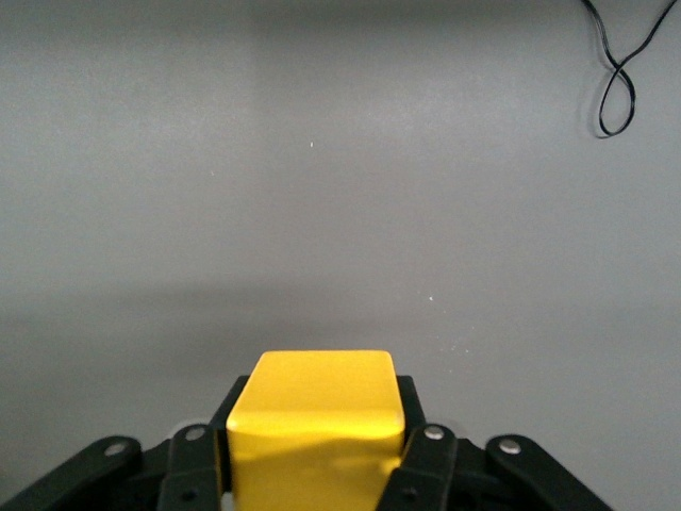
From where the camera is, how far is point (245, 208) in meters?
0.489

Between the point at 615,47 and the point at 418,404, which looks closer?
the point at 418,404

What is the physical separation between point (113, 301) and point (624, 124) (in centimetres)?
64.7

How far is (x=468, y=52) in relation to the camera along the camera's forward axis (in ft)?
1.481

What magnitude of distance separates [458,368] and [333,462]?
0.451m

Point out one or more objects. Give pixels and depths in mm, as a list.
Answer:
- block [316, 416]: 115 mm

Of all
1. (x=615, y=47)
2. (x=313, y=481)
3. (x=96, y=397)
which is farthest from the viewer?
(x=96, y=397)

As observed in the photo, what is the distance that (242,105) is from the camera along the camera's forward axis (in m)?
0.465

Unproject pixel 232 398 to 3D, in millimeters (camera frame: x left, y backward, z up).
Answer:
(38, -140, -48)

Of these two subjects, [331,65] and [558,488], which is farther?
[331,65]

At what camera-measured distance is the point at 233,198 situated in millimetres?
487

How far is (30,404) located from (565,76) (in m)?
0.784

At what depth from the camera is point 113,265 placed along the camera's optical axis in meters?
0.506

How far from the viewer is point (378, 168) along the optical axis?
47.8cm

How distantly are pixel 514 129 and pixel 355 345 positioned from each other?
1.049 ft

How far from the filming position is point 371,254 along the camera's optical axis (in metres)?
0.500

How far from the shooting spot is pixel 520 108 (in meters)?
0.462

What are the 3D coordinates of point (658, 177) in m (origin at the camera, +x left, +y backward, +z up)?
(-0.368, -0.476, 0.093)
